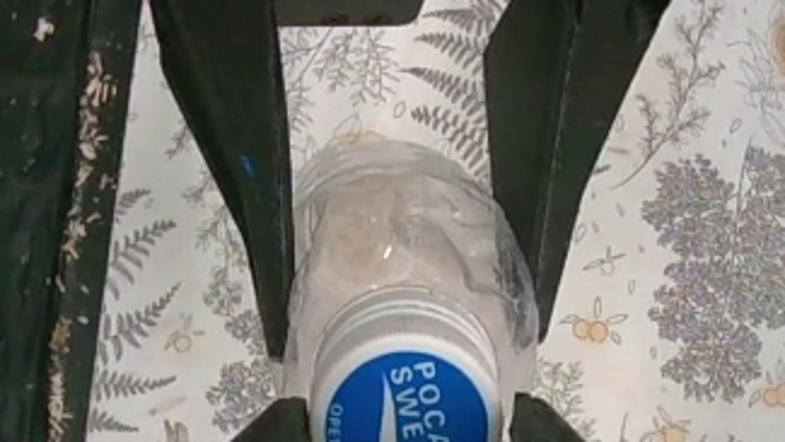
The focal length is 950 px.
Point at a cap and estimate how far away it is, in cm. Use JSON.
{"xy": [404, 380], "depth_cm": 13.9}
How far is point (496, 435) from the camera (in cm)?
14.2
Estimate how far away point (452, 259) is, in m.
0.180
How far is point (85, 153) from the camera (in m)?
0.455
